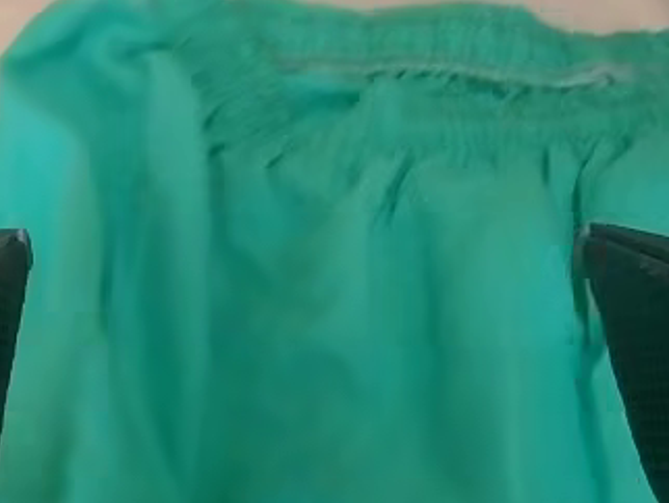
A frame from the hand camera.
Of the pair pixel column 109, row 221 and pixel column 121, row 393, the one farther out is pixel column 109, row 221.
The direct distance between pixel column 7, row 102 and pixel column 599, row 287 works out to 17.8 cm.
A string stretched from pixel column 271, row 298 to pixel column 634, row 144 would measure 10.1 cm.
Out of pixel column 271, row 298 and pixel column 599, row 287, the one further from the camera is pixel column 271, row 298.
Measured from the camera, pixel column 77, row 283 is 20.1 cm away.
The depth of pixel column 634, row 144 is 21.8 cm.
